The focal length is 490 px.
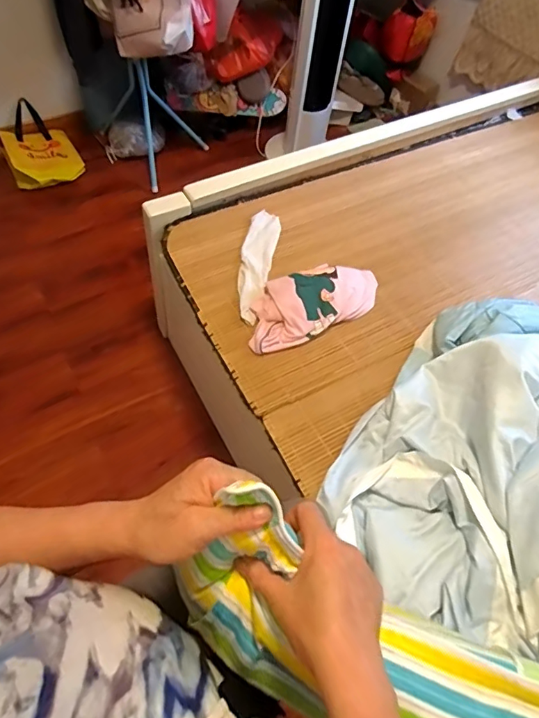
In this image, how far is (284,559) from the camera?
419mm

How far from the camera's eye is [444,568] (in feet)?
2.349

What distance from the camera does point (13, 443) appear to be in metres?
1.234

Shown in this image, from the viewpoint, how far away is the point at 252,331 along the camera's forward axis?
942mm

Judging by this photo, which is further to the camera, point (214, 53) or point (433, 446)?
point (214, 53)

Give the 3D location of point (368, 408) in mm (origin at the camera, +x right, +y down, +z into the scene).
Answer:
(168, 75, 867)

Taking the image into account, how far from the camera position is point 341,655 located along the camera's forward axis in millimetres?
368

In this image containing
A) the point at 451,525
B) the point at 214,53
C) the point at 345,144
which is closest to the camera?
the point at 451,525

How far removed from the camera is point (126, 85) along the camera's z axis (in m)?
1.556

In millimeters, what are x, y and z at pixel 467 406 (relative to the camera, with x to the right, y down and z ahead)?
(315, 68, 818)

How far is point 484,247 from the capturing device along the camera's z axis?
112.6 cm

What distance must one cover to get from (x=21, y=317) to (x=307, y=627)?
1403 mm

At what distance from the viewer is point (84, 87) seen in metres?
1.689

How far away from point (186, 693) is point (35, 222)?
1624 mm

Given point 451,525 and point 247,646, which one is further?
point 451,525

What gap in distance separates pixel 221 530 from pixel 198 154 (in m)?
1.757

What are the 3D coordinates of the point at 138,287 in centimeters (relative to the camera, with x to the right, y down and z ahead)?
(-42.5, -24.1, 155.2)

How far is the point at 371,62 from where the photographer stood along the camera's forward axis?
6.324 feet

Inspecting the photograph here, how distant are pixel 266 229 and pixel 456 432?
22.09 inches

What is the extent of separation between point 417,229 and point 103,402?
91.1 centimetres

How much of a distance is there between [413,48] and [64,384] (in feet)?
6.114

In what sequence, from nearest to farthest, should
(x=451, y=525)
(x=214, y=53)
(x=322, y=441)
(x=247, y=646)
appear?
(x=247, y=646) < (x=451, y=525) < (x=322, y=441) < (x=214, y=53)

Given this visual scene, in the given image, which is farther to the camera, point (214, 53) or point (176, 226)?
point (214, 53)
